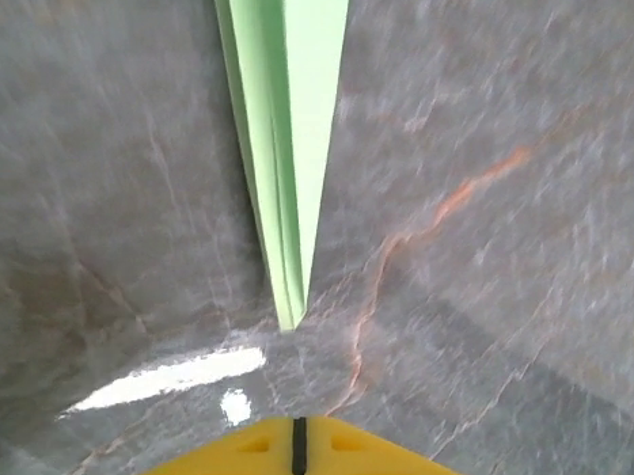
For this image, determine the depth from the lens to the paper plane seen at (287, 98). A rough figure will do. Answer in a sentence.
Its depth is about 12 cm.
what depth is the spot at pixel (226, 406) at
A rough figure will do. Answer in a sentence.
It's about 12 cm away.
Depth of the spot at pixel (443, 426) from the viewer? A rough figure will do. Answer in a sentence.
It's 18 cm away.
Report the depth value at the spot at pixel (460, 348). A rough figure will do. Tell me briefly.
Roughly 18 cm from the viewpoint.
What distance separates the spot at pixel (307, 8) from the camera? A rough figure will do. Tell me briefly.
About 12 cm from the camera.
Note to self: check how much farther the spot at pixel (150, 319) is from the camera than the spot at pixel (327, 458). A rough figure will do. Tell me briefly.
3 cm, approximately.
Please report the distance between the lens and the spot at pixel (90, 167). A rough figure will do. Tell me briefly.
10 cm or so.
